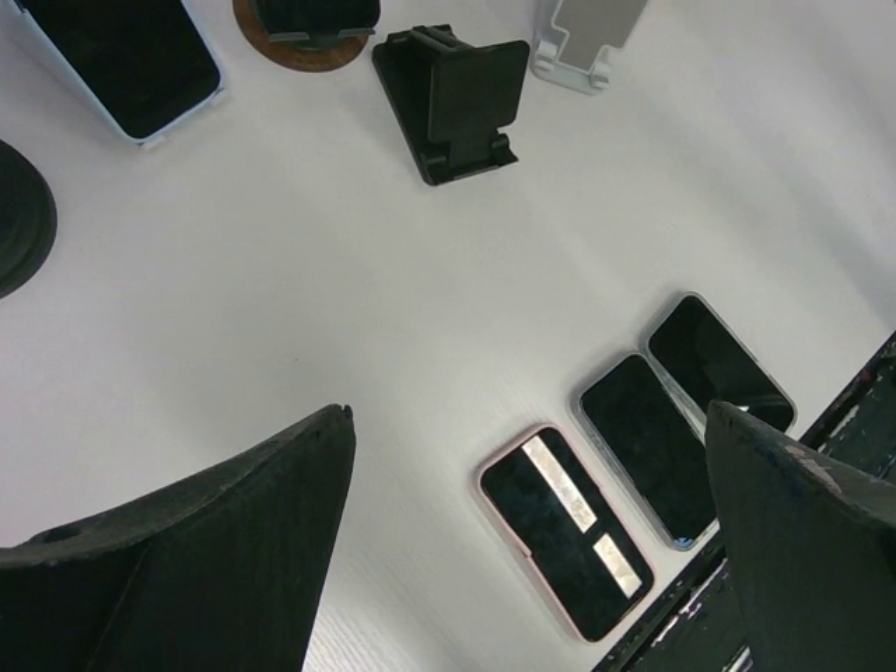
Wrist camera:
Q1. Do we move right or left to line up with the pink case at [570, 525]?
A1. Right

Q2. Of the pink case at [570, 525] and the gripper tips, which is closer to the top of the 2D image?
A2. The gripper tips

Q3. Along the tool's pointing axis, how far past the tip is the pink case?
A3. 90 mm

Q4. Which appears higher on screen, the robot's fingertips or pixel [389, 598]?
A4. The robot's fingertips

